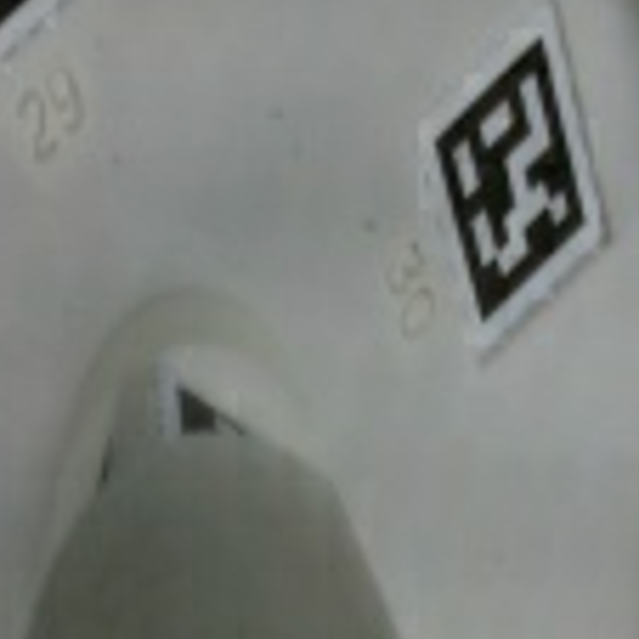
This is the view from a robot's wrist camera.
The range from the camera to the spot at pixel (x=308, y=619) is 7 centimetres.
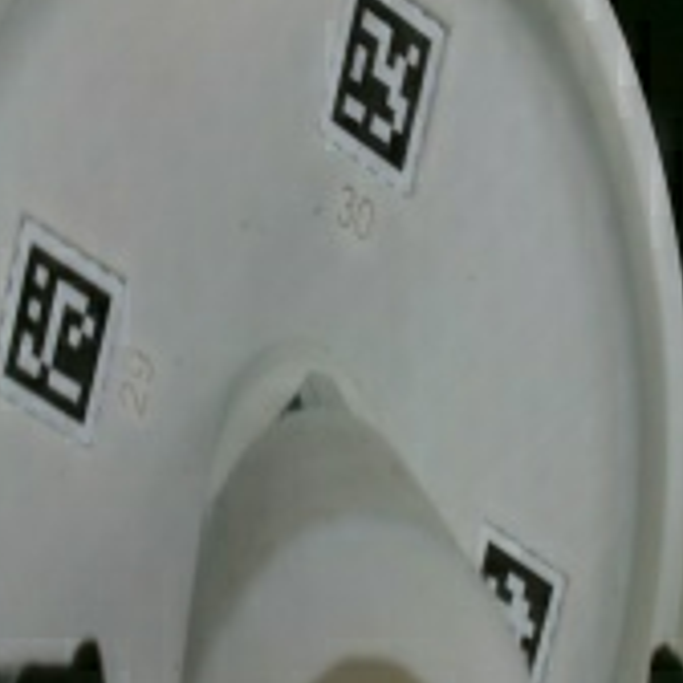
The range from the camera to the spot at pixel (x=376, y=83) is 16 centimetres.
